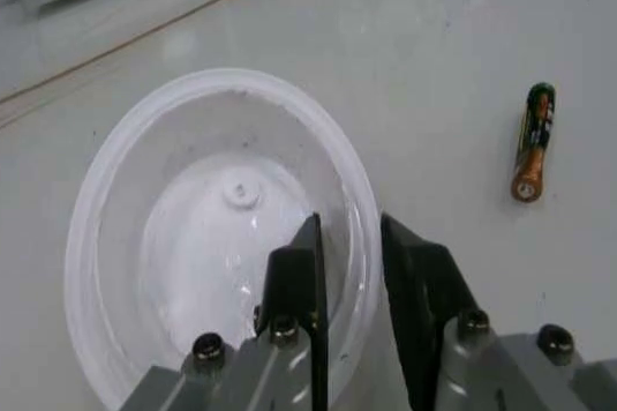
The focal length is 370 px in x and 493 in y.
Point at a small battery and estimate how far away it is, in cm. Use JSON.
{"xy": [532, 144], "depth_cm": 13.1}
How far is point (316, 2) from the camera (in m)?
0.216
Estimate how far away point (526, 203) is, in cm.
13.1
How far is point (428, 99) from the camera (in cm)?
16.4
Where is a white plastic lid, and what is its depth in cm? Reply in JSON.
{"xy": [187, 225], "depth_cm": 15.9}
